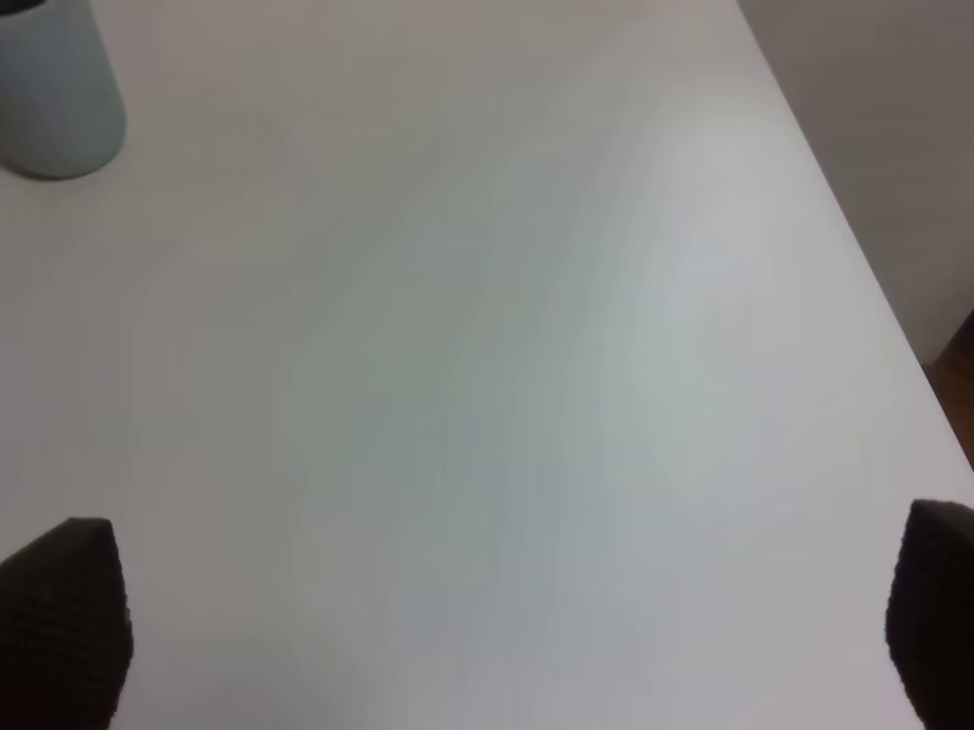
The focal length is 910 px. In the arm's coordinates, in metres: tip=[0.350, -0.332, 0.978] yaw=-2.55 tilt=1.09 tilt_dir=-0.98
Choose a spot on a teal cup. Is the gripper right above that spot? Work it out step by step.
Teal cup: pixel (54, 85)
Spot straight below the gripper: below the picture
Error right in the picture ≈ -0.183 m
Error up in the picture ≈ 0.290 m
Picture right, in the arm's axes = (cos(yaw), sin(yaw)) = (cos(-2.55), sin(-2.55)) = (-0.830, -0.558)
Picture up, in the arm's axes = (-sin(yaw), cos(yaw)) = (0.558, -0.830)
Move = error right × picture right + error up × picture up = -0.183 × (-0.830, -0.558) + 0.290 × (0.558, -0.830) = (0.314, -0.139) m
New position = tip + move = (0.350, -0.332) + (0.314, -0.139) = (0.664, -0.471) m
Length of the move = √(0.314² + (-0.139)²) = 0.343 m
Lined up (within 0.02 m)? 0.343 ≥ 0.02, so no
